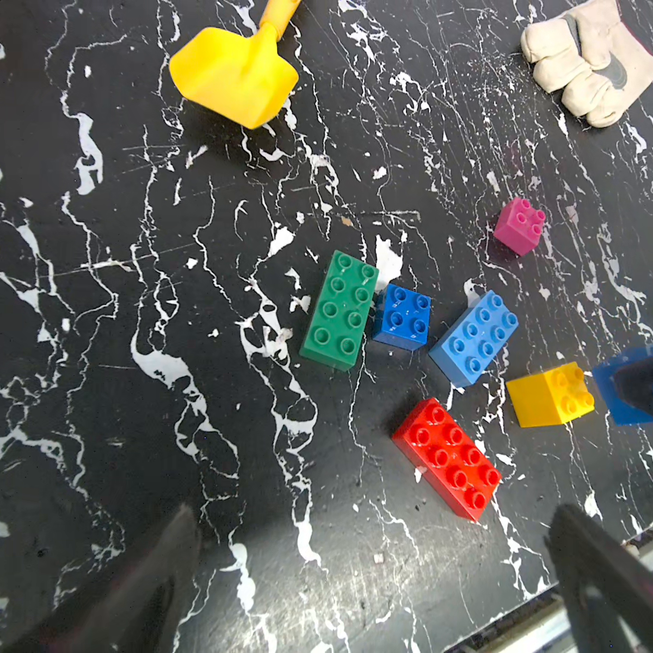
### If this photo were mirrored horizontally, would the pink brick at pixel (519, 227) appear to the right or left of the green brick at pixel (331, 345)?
Left.

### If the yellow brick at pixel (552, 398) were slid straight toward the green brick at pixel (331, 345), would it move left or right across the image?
Left.

